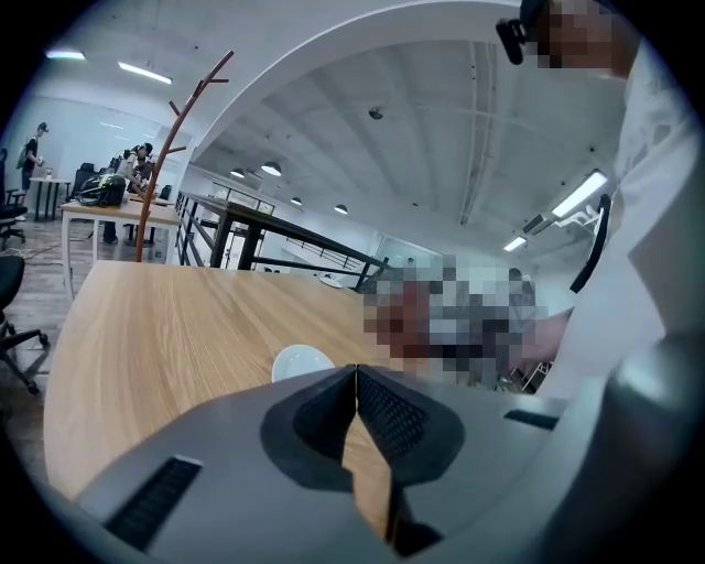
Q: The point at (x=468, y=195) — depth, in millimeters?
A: Roughly 3235mm.
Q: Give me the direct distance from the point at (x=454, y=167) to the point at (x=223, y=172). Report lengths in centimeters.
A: 726.6cm
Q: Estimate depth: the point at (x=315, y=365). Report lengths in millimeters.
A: Estimated at 315mm.
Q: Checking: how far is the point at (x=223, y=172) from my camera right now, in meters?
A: 4.472m, roughly.
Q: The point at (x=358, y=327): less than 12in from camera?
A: No.
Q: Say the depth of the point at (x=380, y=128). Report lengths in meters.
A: It's roughly 2.645m from the lens.
